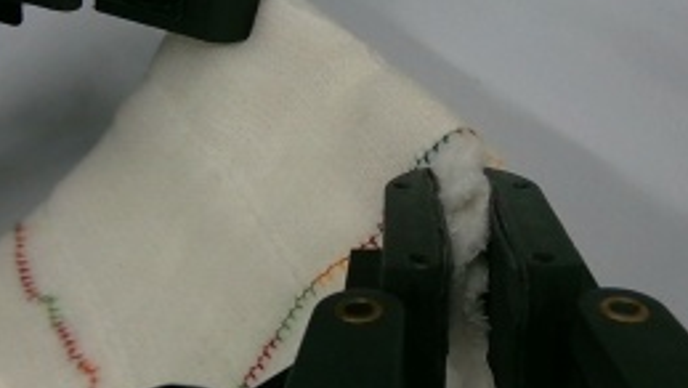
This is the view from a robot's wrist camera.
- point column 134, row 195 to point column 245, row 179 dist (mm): 44
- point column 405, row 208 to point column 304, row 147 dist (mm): 54
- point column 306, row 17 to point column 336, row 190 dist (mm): 55
